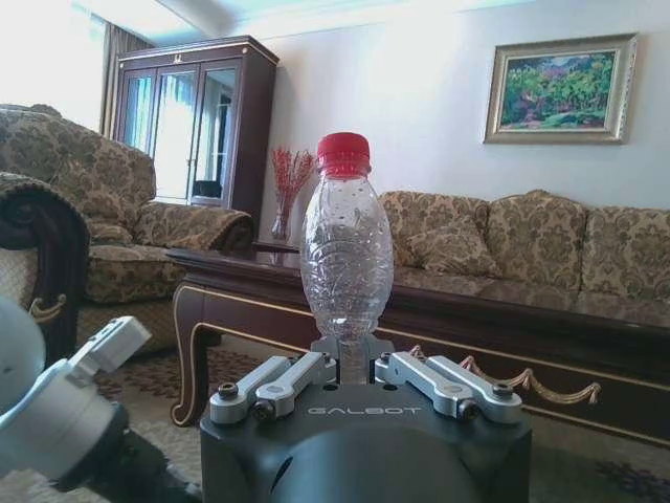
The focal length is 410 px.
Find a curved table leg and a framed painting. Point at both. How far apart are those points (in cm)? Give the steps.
Curved table leg: at (192, 340), depth ~ 118.0 cm
Framed painting: at (559, 91), depth ~ 259.8 cm
Difference in the image plane ~ 227.8 cm
Depth difference = 259.8 - 118.0 = 141.8 cm
Distance = sqrt(difference in the image plane**2 + depth difference**2) = sqrt(227.8**2 + 141.8**2) = 268.3 cm
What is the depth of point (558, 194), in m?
2.607
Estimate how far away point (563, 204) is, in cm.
237.5
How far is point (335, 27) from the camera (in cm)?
334.9
